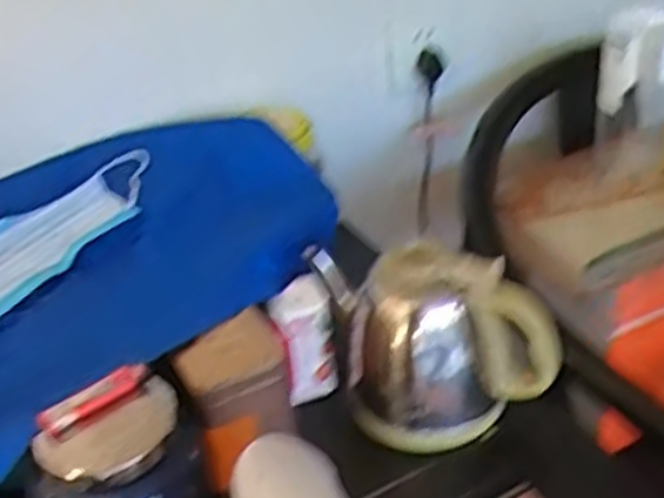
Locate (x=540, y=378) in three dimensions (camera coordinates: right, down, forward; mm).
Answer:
(165, 103, 693)

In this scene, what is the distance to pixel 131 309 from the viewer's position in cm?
75.1

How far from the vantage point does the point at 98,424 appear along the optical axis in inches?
23.08

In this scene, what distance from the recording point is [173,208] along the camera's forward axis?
31.73 inches

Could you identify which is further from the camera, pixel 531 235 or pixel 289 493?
pixel 531 235

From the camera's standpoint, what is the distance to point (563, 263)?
3.062 feet

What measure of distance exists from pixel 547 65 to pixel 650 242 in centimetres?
24.0

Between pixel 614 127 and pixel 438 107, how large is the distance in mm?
203

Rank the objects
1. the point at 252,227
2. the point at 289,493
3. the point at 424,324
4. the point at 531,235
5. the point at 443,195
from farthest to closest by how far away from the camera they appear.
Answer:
the point at 443,195
the point at 531,235
the point at 252,227
the point at 424,324
the point at 289,493

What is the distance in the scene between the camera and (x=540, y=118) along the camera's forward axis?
116.6 centimetres

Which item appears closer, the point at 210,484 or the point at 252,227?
the point at 210,484

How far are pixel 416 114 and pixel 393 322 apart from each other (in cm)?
40.4

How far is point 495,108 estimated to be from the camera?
98.0cm

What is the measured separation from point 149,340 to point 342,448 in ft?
0.653

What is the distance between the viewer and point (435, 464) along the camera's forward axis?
0.726 metres

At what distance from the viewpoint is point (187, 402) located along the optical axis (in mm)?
621

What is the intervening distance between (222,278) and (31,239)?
172 mm

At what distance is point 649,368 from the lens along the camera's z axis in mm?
1004

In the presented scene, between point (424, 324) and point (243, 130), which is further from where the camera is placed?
point (243, 130)

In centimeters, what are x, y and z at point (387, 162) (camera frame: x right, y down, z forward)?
(6.7, -10.5, 106.0)

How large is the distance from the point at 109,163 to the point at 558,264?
0.477 meters

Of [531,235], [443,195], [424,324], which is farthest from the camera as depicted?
[443,195]

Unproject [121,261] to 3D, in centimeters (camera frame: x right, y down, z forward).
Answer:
(-18.4, 1.1, 76.2)
